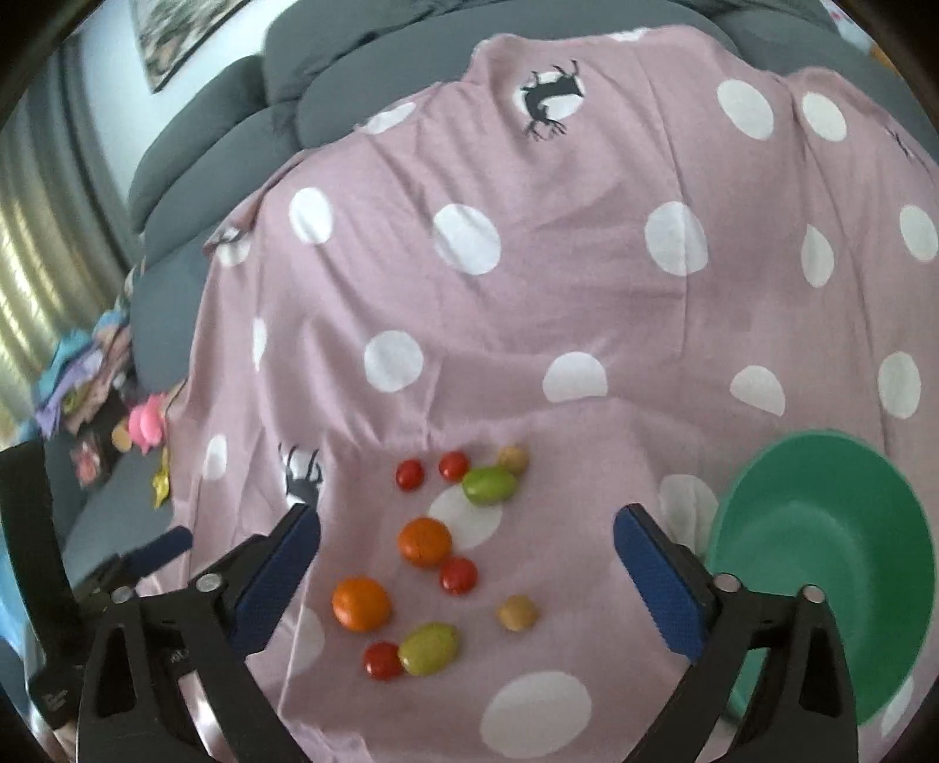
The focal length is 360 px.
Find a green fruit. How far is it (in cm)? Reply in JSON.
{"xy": [490, 485], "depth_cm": 29.0}
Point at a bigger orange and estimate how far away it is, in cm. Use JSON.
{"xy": [361, 603], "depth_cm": 22.6}
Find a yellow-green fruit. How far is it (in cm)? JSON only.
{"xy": [429, 647], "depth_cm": 19.7}
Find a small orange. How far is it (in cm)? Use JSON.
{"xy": [424, 542], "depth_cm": 26.3}
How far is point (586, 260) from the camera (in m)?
0.300
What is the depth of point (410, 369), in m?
0.390
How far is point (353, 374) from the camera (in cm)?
38.7
